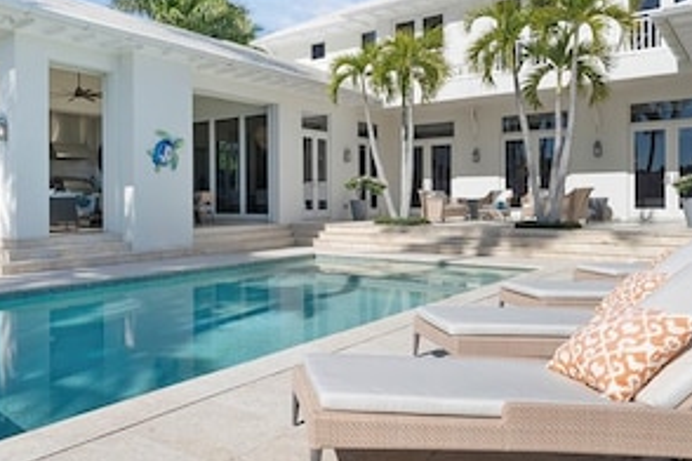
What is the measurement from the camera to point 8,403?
468cm

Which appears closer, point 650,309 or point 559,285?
point 650,309

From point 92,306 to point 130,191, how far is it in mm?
4252

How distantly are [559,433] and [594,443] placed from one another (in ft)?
0.51

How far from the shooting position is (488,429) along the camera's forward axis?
3110mm

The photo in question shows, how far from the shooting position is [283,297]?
380 inches

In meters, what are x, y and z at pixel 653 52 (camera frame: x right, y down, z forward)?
(7.17, -4.42, 17.45)

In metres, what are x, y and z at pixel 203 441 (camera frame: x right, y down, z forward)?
(-0.82, 1.17, 3.52)

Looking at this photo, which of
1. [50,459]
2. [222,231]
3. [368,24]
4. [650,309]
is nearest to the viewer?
[50,459]

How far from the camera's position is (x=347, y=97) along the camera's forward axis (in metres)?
19.8

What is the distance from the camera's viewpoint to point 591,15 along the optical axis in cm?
1414

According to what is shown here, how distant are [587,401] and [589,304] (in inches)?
120

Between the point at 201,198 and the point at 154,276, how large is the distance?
26.3ft

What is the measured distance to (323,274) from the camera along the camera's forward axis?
40.3 feet

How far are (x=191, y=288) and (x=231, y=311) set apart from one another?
180 centimetres

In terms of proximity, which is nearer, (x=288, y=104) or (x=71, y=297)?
(x=71, y=297)

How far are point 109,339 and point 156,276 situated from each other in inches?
142

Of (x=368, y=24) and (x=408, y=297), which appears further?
(x=368, y=24)

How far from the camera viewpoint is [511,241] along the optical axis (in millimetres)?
14811

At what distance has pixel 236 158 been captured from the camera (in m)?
17.8

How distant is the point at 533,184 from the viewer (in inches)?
651

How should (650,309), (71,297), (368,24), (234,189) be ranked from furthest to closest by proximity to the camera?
(368,24) > (234,189) > (71,297) > (650,309)

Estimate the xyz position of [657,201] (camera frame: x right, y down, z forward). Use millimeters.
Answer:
(7862, -867, 19188)
